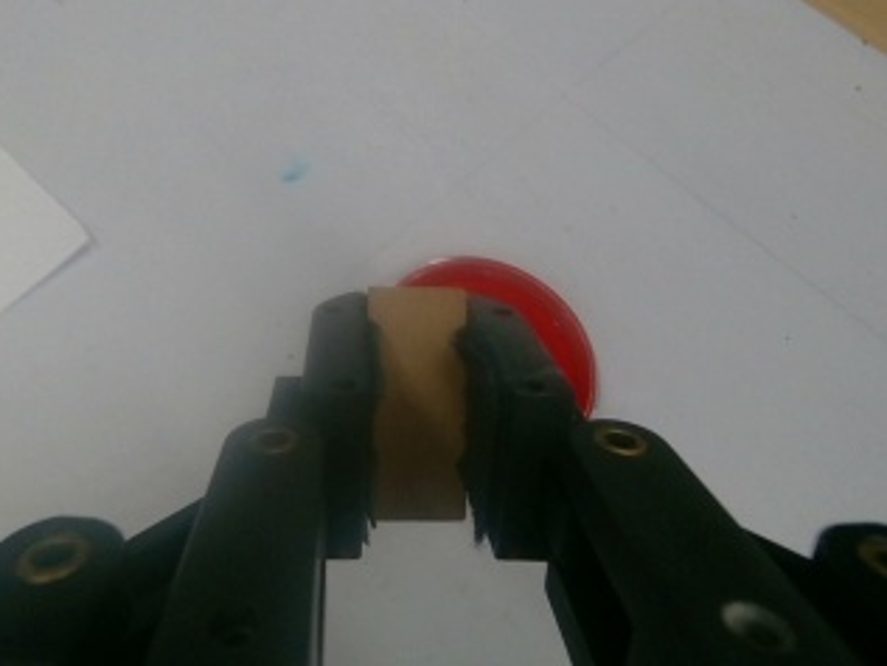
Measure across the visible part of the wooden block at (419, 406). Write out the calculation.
True size ≈ 3.8 cm
Edge pixels: (419, 288), (419, 518)
Size in pixels = 518 - 288 = 230 px
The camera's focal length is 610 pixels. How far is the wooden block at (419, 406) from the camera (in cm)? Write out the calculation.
Depth = focal length × true size / size in pixels = 610 × 3.8 / 230 = 10.1 cm
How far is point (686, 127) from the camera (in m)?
0.27
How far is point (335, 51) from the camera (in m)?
0.26
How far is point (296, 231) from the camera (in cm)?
22.5
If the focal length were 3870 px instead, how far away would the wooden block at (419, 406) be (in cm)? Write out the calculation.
Depth = focal length × true size / size in pixels = 3870 × 3.8 / 230 = 63.9 cm
